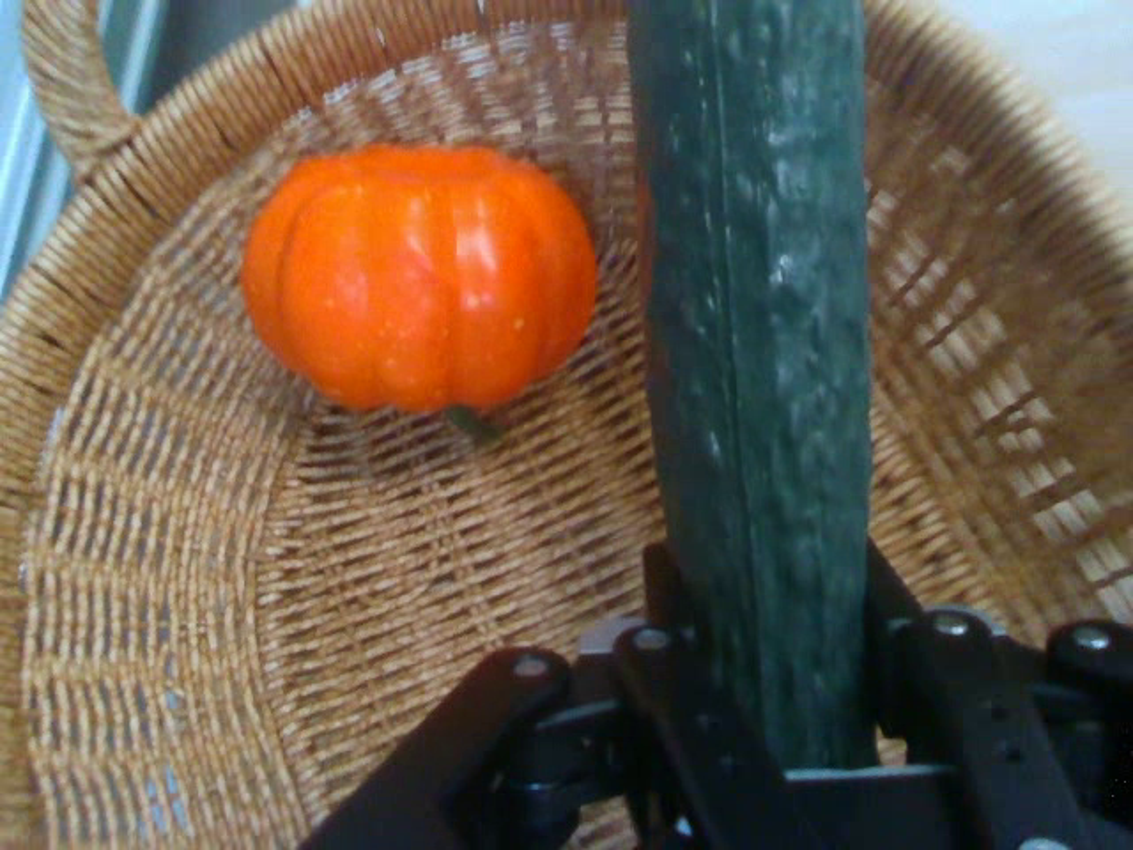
What's the minimum gripper opening that fits around the pumpkin? Roughly is fine. Somewhere near 8 cm.
The pumpkin seen at (420, 277) to the basket seen at (160, 585), how far? Roughly is fine. Estimated: 12 cm.
which is nearer, the basket or the cucumber The cucumber is closer to the camera.
Compute the depth of the pumpkin in camera coordinates. Roughly is fine. Roughly 23 cm from the viewpoint.
